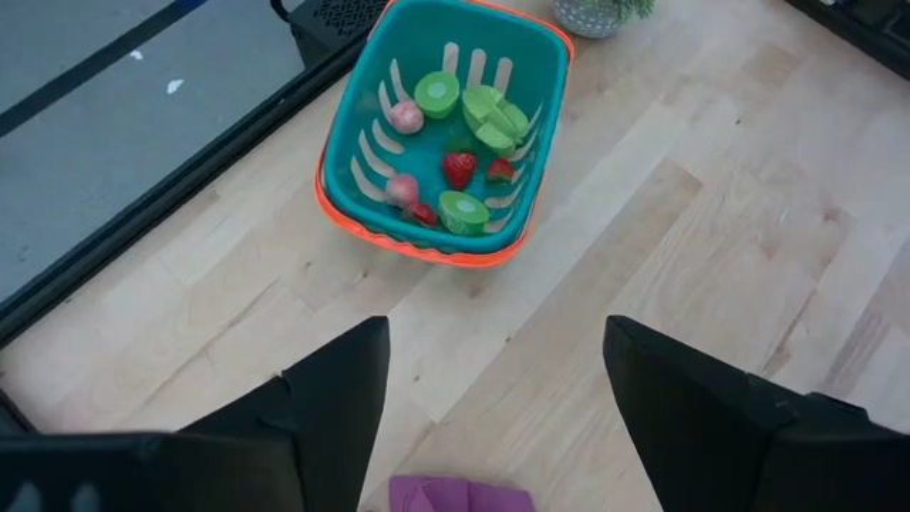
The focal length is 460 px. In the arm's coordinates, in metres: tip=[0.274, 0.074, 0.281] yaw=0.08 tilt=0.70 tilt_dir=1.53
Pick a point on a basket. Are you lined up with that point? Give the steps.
Basket: at (504, 50)
Where the gripper would land if lowered straight down: (436, 400)
Offset right in the image ~ 0.054 m
Offset up in the image ~ 0.305 m
Image right, in the arm's axes = (cos(yaw), sin(yaw)) = (cos(0.08), sin(0.08)) = (0.997, 0.080)
Image up, in the arm's axes = (-sin(yaw), cos(yaw)) = (-0.080, 0.997)
Move = offset right * image right + offset up * image up = 0.054 * (0.997, 0.080) + 0.305 * (-0.080, 0.997) = (0.029, 0.308) m
Target = tip + move = (0.274, 0.074) + (0.029, 0.308) = (0.303, 0.382) m
Distance to move = sqrt(0.029**2 + 0.308**2) = 0.309 m
Lined up (within 0.02 m)? 0.309 >= 0.02, so no
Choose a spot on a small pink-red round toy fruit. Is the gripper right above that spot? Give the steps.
Small pink-red round toy fruit: at (403, 191)
Where the gripper would land if lowered straight down: (436, 400)
Offset right in the image ~ -0.034 m
Offset up in the image ~ 0.175 m
Image right, in the arm's axes = (cos(yaw), sin(yaw)) = (cos(0.08), sin(0.08)) = (0.997, 0.080)
Image up, in the arm's axes = (-sin(yaw), cos(yaw)) = (-0.080, 0.997)
Move = offset right * image right + offset up * image up = -0.034 * (0.997, 0.080) + 0.175 * (-0.080, 0.997) = (-0.048, 0.172) m
Target = tip + move = (0.274, 0.074) + (-0.048, 0.172) = (0.226, 0.246) m
Distance to move = sqrt((-0.048)**2 + 0.172**2) = 0.179 m
Lined up (within 0.02 m)? 0.179 >= 0.02, so no
